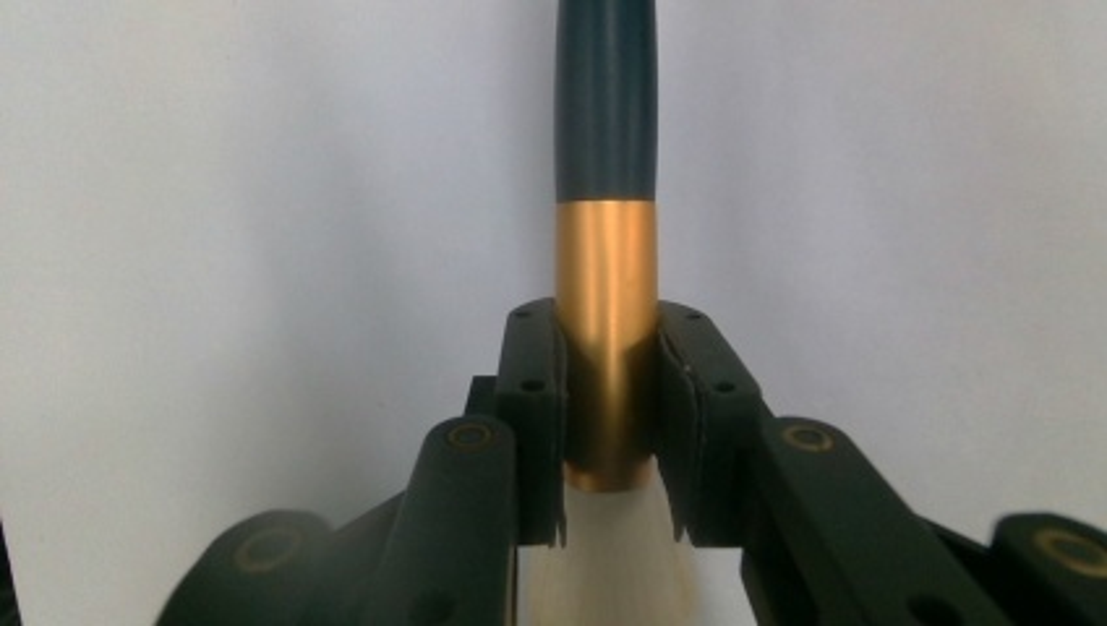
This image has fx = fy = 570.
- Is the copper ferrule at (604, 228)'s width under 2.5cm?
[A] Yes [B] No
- [A] Yes
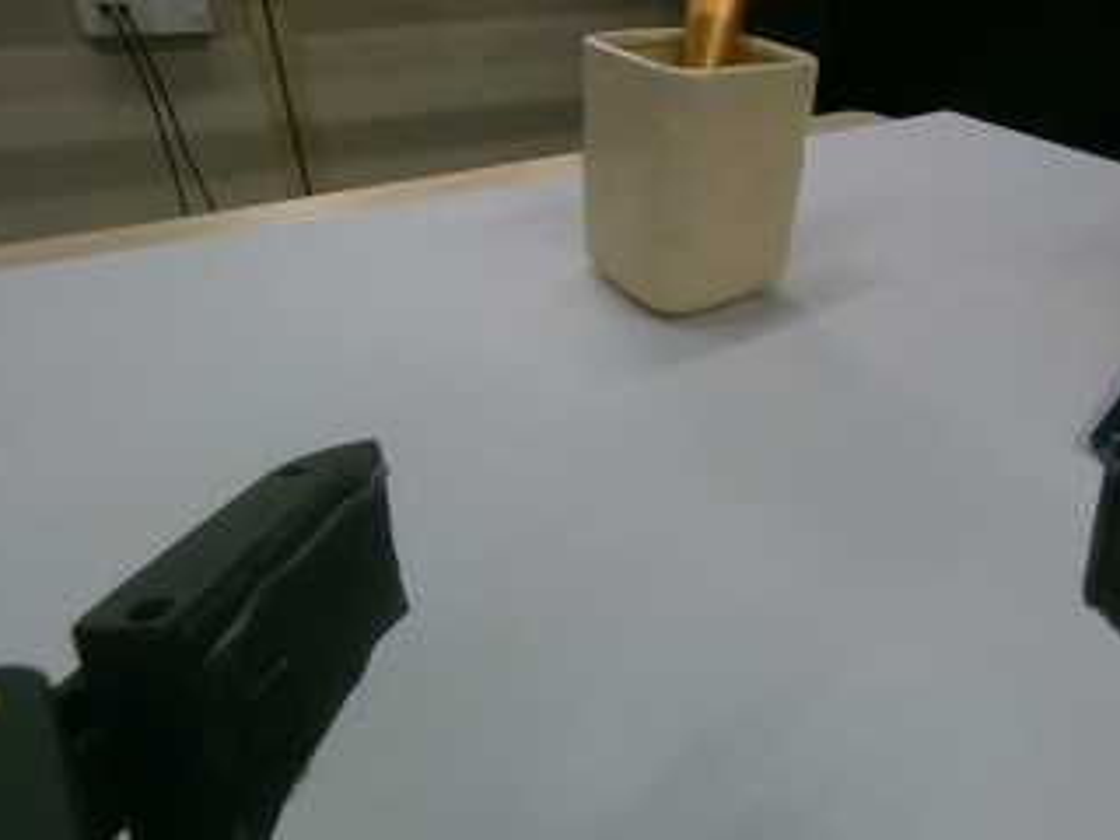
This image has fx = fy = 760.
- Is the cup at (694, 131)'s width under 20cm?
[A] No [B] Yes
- [B] Yes
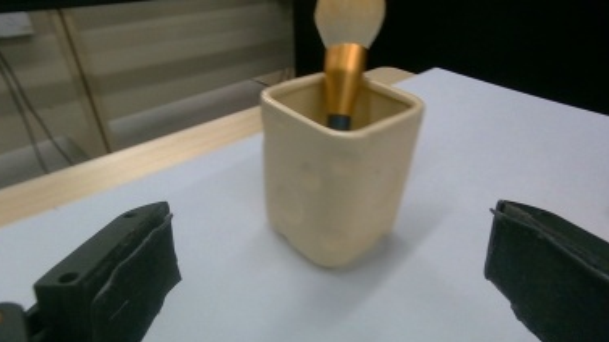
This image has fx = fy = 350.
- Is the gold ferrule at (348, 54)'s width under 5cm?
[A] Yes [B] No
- [A] Yes
